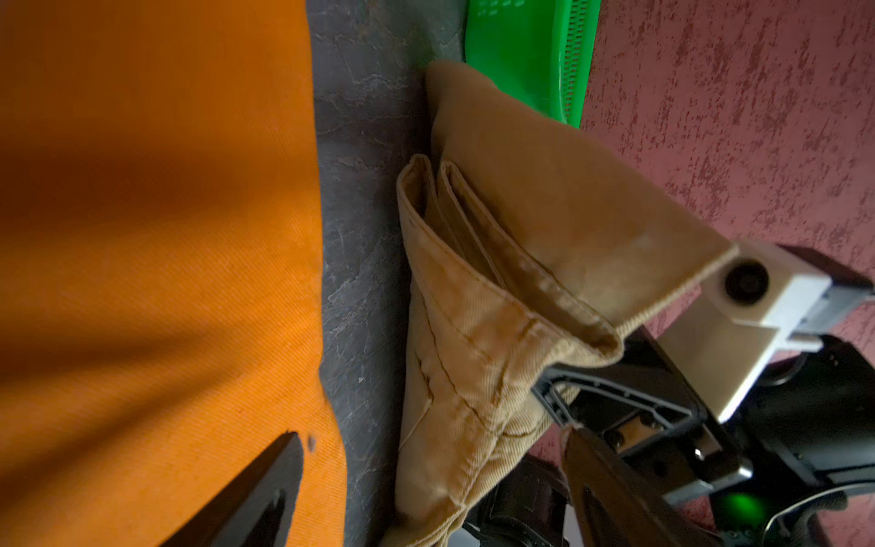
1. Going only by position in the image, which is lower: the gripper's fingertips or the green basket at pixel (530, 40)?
The gripper's fingertips
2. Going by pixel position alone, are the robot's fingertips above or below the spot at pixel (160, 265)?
Below
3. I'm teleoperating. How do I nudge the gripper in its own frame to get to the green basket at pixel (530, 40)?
Right 7.9 cm, up 13.3 cm, forward 24.4 cm
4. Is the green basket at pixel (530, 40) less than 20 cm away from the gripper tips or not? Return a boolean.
False
